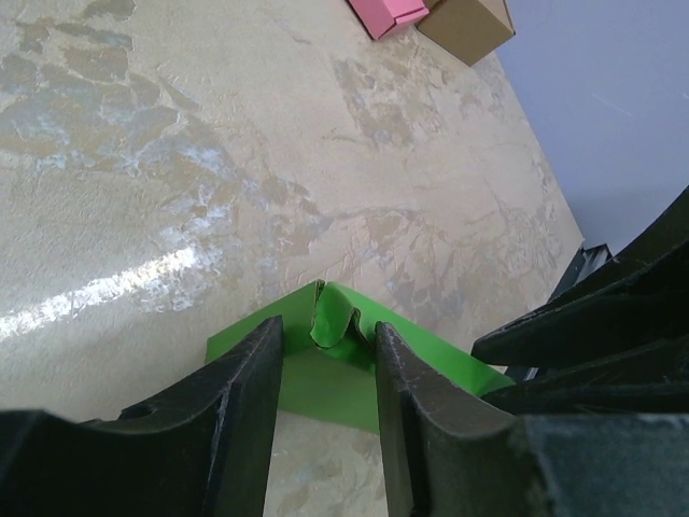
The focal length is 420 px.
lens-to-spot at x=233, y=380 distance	91 mm
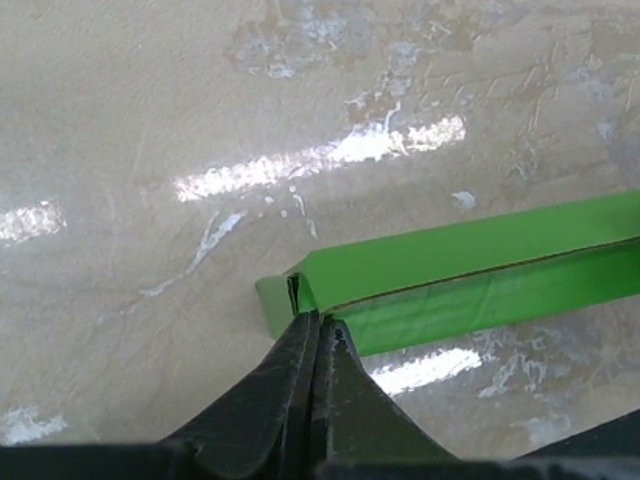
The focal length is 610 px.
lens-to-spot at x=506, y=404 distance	245 mm
